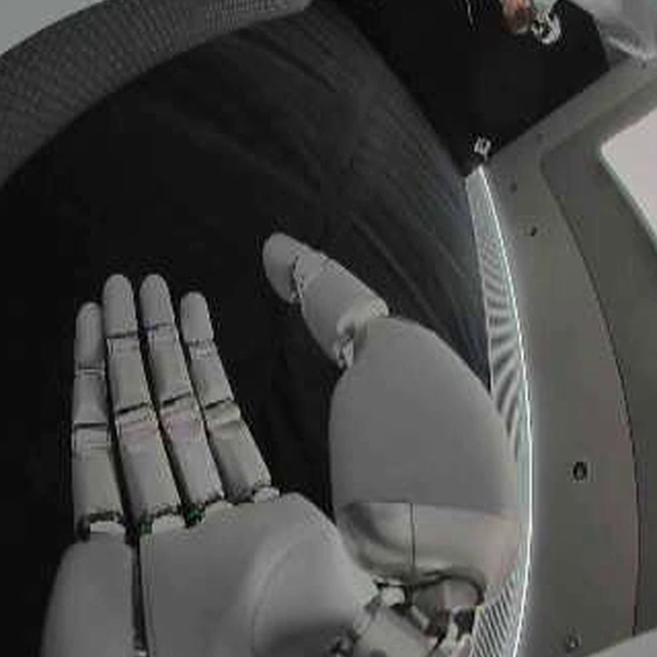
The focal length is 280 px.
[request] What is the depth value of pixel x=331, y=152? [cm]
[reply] ~110.5 cm.
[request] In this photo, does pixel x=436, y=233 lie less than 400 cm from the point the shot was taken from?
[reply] Yep.
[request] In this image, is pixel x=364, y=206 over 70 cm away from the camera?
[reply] Yep.
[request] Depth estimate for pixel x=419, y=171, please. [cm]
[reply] ~183.7 cm.
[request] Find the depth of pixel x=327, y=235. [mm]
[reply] ~939 mm.
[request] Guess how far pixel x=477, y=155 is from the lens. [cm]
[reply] ~272.5 cm.
